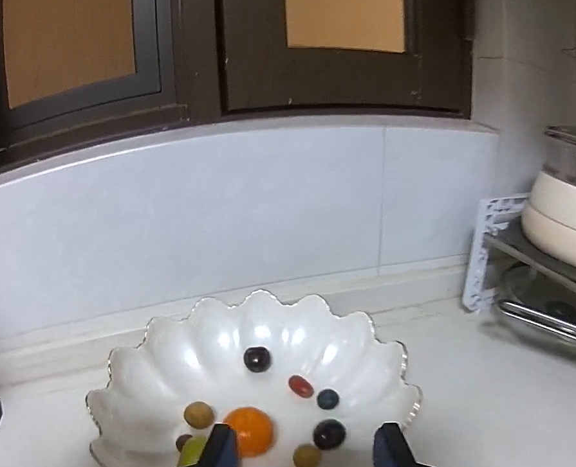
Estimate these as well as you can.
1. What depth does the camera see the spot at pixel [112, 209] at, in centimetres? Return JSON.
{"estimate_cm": 40.0}
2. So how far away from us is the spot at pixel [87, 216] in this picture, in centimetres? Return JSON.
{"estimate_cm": 39.4}
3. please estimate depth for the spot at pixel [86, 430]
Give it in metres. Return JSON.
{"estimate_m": 0.337}
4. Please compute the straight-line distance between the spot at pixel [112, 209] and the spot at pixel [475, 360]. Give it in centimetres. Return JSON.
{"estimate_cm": 44.5}
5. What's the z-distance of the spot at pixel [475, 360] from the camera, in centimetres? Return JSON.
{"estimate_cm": 41.1}
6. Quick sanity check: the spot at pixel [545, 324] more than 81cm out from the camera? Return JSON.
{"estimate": false}
